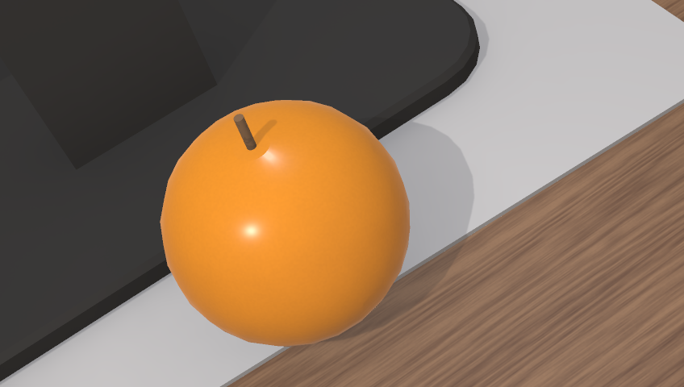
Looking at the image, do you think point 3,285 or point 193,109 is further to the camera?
point 193,109

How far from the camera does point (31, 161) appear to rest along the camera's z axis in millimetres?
334

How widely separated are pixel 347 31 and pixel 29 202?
12.0 cm

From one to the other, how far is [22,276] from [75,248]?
0.018 m

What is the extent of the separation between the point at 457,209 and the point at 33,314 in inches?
5.06

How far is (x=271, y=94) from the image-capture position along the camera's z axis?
12.85 inches

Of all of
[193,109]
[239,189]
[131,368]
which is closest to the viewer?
[239,189]

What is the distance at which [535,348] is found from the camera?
0.256 metres

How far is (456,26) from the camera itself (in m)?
0.326

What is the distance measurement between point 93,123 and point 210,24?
0.065 m

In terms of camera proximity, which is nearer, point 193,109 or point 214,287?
point 214,287

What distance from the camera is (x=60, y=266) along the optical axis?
299mm

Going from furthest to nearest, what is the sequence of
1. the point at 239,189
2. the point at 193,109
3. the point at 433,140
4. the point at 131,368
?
the point at 193,109 → the point at 433,140 → the point at 131,368 → the point at 239,189

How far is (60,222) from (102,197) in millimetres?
15

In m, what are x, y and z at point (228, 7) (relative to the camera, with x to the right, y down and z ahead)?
(-0.042, -0.068, 0.363)

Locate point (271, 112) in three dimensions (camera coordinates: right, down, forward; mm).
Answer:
(-18, -20, 248)

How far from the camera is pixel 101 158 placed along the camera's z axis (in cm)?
32.6

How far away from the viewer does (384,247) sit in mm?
242

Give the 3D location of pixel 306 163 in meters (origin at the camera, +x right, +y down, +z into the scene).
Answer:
(-0.009, -0.007, 0.235)

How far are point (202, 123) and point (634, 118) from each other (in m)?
0.137

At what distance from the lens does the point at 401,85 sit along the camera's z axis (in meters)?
0.314

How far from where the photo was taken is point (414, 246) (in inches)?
11.21
